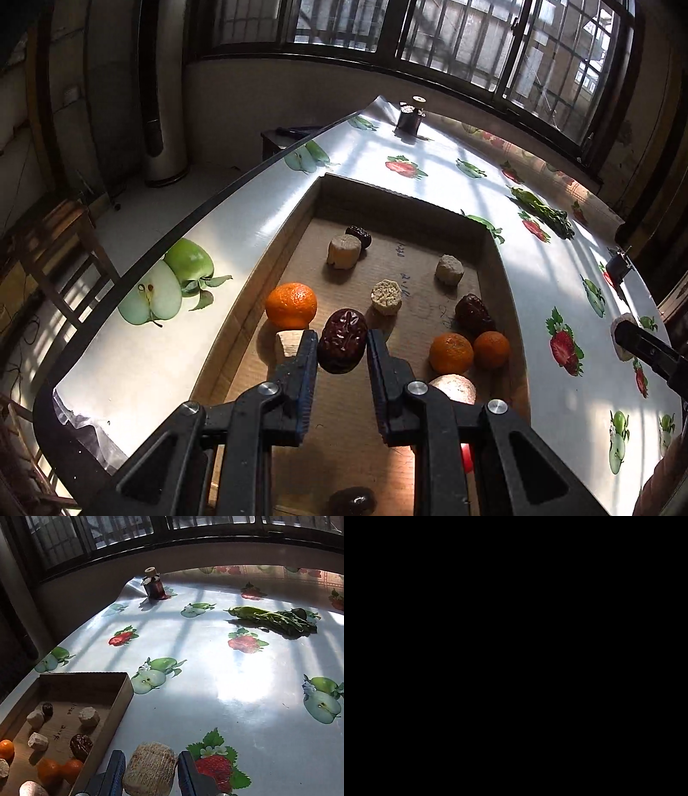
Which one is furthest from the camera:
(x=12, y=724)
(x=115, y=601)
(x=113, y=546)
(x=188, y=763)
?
(x=113, y=546)

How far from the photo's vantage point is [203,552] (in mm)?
1171

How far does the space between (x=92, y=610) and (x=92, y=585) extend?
0.740ft

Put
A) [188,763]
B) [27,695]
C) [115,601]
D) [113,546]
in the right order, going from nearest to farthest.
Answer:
1. [188,763]
2. [27,695]
3. [115,601]
4. [113,546]

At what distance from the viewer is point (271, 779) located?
0.582 ft

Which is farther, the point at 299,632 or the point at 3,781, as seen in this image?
the point at 299,632

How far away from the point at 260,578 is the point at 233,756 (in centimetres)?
53.1

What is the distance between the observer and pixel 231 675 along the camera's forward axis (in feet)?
1.030

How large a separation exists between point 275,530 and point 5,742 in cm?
142.9

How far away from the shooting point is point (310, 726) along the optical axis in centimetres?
21.7

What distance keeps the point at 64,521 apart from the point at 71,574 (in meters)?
0.556

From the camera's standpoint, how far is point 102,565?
1.414 metres

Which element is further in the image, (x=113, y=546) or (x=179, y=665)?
(x=113, y=546)

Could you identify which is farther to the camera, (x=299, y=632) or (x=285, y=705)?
(x=299, y=632)

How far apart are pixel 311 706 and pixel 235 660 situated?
14.1cm

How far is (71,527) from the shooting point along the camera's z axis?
150.0 centimetres

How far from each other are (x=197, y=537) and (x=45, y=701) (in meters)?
1.265

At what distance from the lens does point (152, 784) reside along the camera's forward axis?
8.8 centimetres

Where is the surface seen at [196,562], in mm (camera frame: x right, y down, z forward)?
(150, -561, 1222)

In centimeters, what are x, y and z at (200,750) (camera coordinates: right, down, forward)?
(3.3, 10.2, 22.3)

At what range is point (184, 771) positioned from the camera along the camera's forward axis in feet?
0.301

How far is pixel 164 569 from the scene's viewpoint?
1311 millimetres

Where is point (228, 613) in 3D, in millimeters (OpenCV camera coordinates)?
(130, -102, 492)
